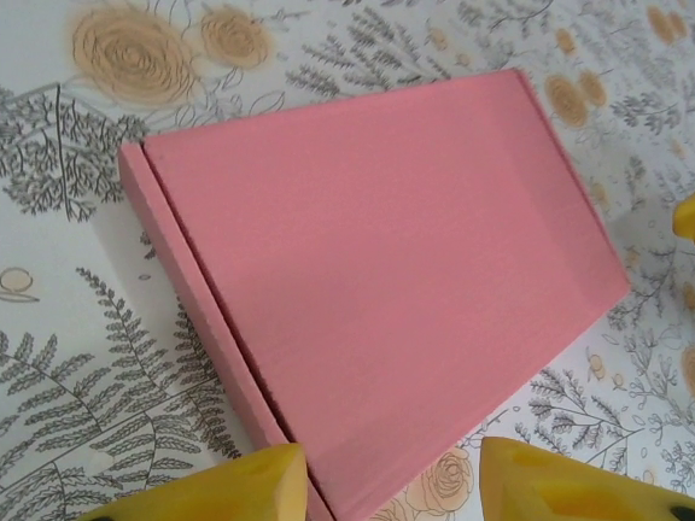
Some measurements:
Input: What's the minimum gripper opening that fits around the paper box (mm)? A rough figure will do.
Output: 128 mm
Input: Tell me the distance from the camera to the paper box. Measure in mm. A rough figure will do.
Output: 165 mm
